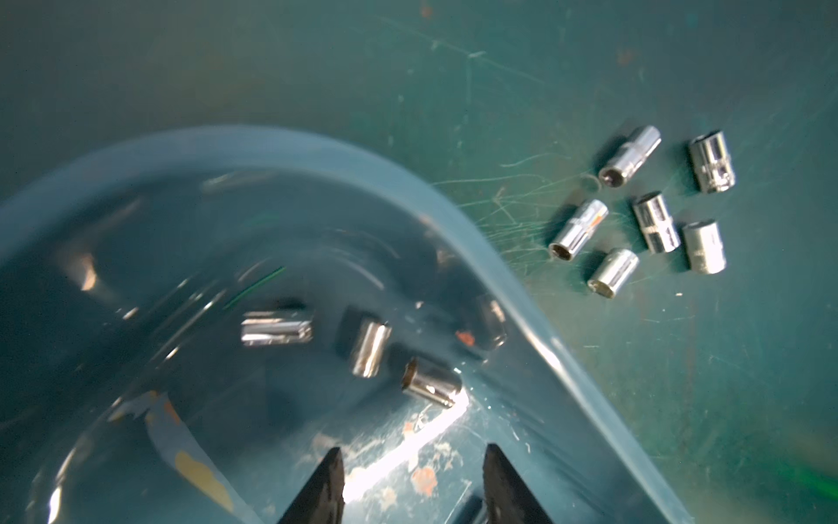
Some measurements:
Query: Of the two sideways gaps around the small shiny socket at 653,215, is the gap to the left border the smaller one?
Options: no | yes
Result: no
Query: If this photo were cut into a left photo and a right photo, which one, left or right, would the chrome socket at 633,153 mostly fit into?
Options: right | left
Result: right
